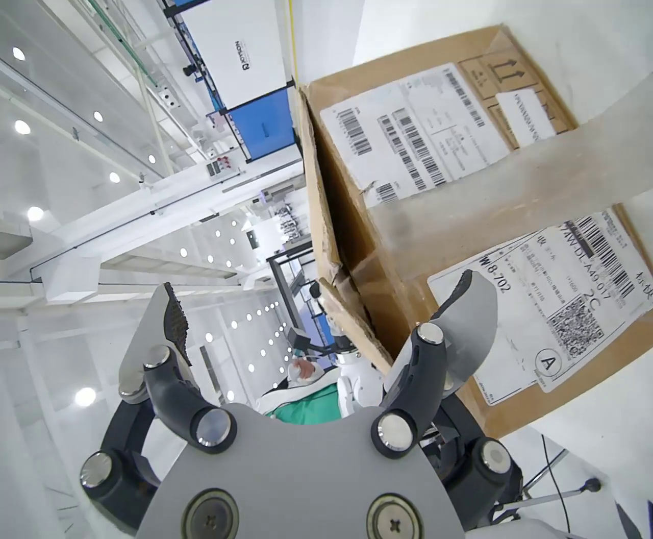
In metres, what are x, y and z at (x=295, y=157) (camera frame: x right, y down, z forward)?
(-0.336, -2.091, 4.934)

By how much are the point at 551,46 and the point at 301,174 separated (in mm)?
5400

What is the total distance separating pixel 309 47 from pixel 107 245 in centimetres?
437.4

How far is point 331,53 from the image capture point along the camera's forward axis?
1909 millimetres

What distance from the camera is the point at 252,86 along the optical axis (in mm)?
3253

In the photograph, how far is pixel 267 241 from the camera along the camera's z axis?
6.492 metres

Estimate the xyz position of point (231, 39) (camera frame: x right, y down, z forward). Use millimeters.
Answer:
(-870, -2442, 2557)

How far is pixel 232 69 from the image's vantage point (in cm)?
291.3

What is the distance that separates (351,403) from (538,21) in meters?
0.586

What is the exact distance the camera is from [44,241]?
12.545 ft

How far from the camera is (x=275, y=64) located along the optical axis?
3.043 metres

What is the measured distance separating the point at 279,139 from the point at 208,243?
3.540 m

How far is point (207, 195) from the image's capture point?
4.713 meters

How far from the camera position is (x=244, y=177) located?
4870mm

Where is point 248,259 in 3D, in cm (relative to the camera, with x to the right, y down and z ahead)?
(-184.1, -4.5, 705.9)

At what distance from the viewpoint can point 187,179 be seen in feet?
15.108
